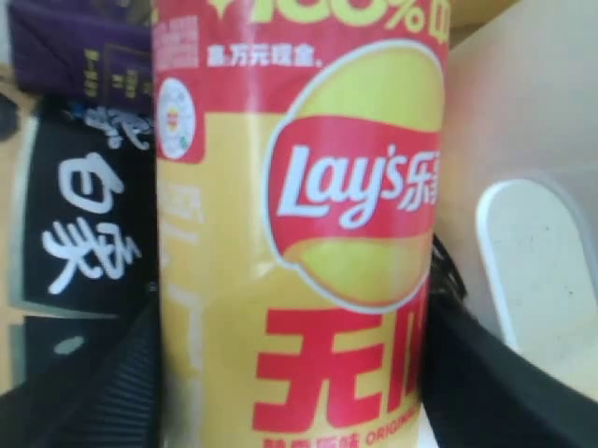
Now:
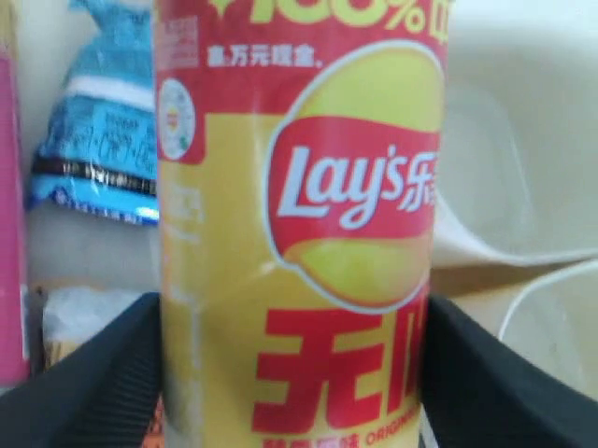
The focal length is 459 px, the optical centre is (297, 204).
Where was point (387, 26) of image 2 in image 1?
moved
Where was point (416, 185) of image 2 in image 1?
moved
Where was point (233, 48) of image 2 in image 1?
moved
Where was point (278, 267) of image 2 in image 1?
moved
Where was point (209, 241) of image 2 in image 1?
moved
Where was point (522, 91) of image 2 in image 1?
out of view
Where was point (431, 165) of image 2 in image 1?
moved
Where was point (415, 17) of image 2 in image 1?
moved
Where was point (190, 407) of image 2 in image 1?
moved
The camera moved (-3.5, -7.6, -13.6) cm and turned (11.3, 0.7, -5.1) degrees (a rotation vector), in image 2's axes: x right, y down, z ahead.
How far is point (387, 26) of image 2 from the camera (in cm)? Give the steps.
Same point in image 1: it moved, so can't triangulate
Depth: about 7.5 cm
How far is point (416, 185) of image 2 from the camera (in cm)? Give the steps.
Same point in image 1: it moved, so can't triangulate
Depth: about 8.5 cm
